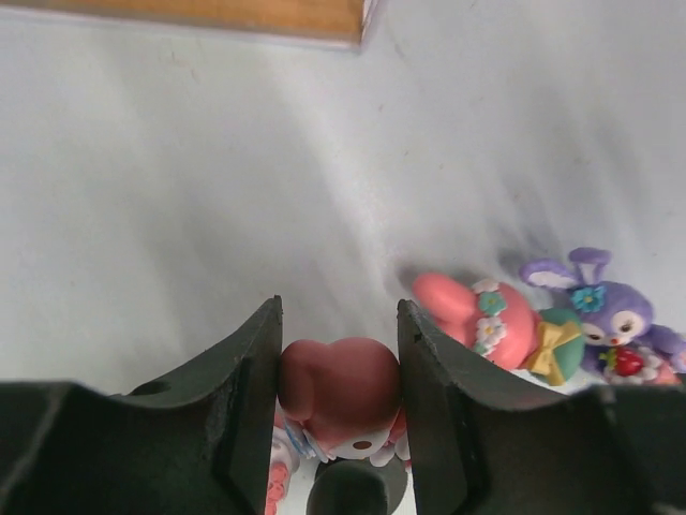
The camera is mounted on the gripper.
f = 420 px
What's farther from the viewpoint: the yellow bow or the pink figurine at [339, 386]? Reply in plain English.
I'd go with the yellow bow.

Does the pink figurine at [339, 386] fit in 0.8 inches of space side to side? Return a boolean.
False

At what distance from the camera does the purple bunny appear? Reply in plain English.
The depth is 7.5 inches.

